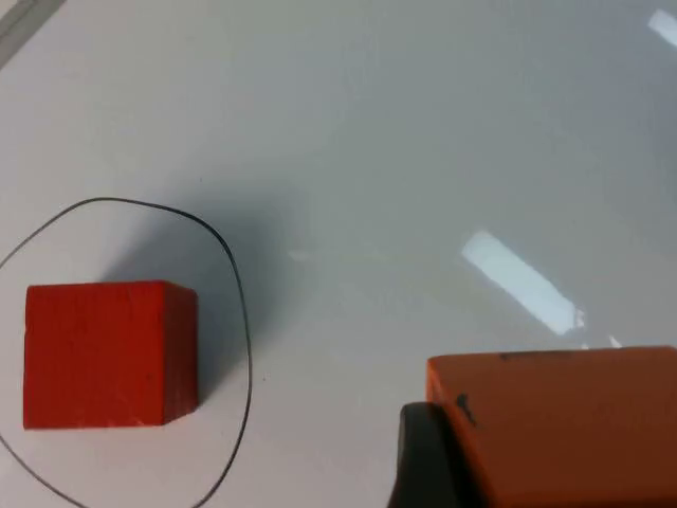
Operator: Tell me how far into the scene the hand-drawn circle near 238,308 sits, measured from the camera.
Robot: Approx. 29 cm.
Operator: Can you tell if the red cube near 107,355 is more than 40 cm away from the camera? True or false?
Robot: False.
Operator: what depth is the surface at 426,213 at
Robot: Approx. 29 cm.
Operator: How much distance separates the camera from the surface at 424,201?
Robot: Approx. 30 cm.
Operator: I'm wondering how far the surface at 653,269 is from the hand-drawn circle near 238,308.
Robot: Approx. 18 cm.
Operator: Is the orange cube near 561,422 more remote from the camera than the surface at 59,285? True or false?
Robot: False.
